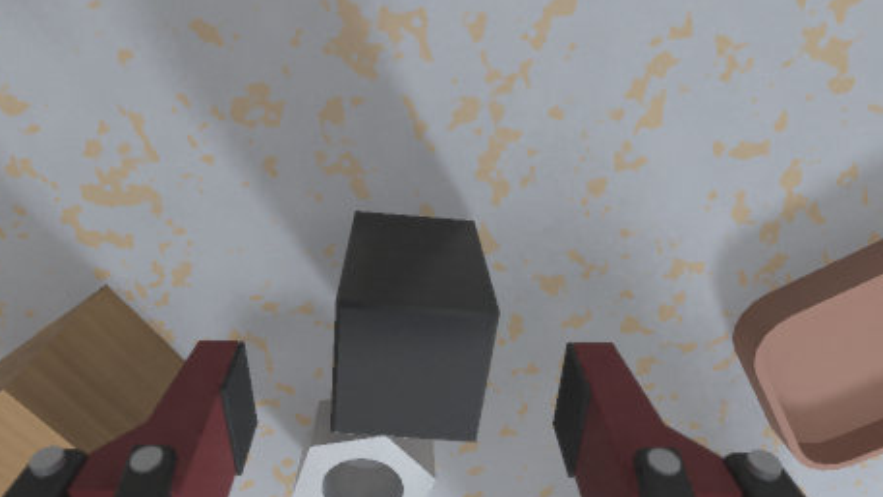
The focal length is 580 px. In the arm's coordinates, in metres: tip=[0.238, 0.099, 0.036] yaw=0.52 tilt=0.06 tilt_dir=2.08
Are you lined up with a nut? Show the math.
Nut: at (362, 488)
Where the gripper would land: (405, 278)
Error right in the picture ≈ -0.014 m
Error up in the picture ≈ -0.073 m
Picture right, in the arm's axes = (cos(yaw), sin(yaw)) = (cos(0.52), sin(0.52)) = (0.868, 0.497)
Picture up, in the arm's axes = (-sin(yaw), cos(yaw)) = (-0.497, 0.868)
Move = error right · picture right + error up · picture up = -0.014 · (0.868, 0.497) + (-0.073) · (-0.497, 0.868) = (0.024, -0.070) m
Target = tip + move = (0.238, 0.099) + (0.024, -0.070) = (0.262, 0.029) m
Distance to move = √(0.024² + (-0.070)²) = 0.074 m
Lined up (within 0.02 m)? 0.074 ≥ 0.02, so no
